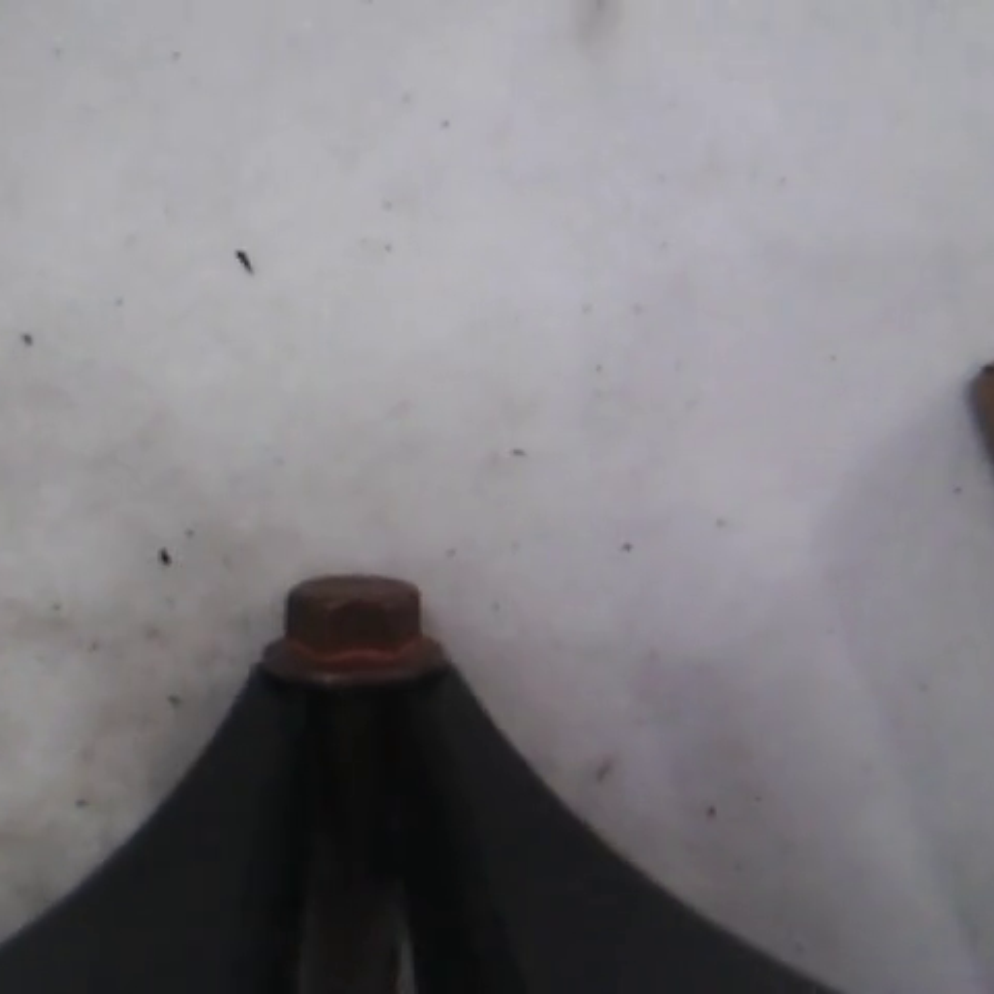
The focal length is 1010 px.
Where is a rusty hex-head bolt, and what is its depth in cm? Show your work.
Location: (355, 626)
Opposite edges: (286, 627), (421, 627)
Size in the image = 421 - 286 = 135 px
Real size ~ 1.5 cm
Depth = focal length * real size / size in the image = 1010 * 1.5 / 135 = 11.2 cm
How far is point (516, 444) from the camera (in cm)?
12.6
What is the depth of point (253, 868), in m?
0.075
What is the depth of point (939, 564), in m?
0.133
